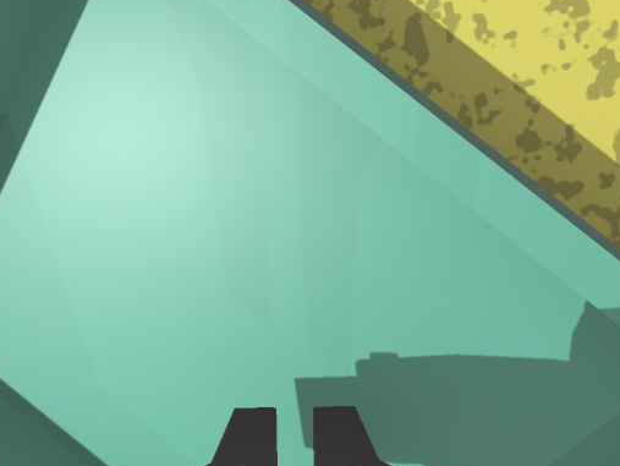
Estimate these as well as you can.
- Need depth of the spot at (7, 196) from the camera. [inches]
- approx. 5.0 inches
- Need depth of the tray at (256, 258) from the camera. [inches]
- approx. 4.5 inches
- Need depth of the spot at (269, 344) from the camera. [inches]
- approx. 4.7 inches
